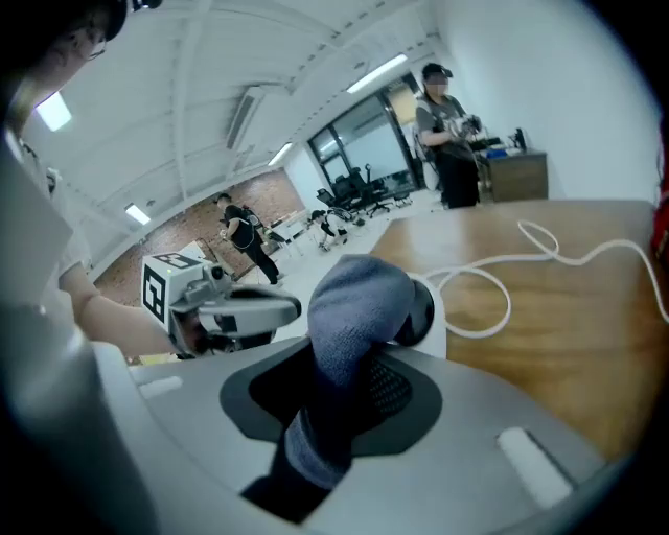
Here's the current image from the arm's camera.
> Distance between point column 274, row 216 and point column 373, row 347 please
Options: 151.4 cm | 542.8 cm | 286.7 cm
542.8 cm
> Distance between point column 349, row 317 and point column 304, row 121 please
Options: 485.4 cm | 795.3 cm
485.4 cm
> Distance between point column 335, row 221 and point column 390, row 361 please
Options: 62.0 cm | 559.6 cm | 268.7 cm | 129.0 cm
268.7 cm
> Point column 255, row 297 — depth?
Options: 18.5 cm | 9.6 cm | 35.6 cm | 68.6 cm
18.5 cm
> Compare point column 335, row 221 with point column 274, row 216: which one is closer to the camera?
Options: point column 274, row 216 | point column 335, row 221
point column 335, row 221
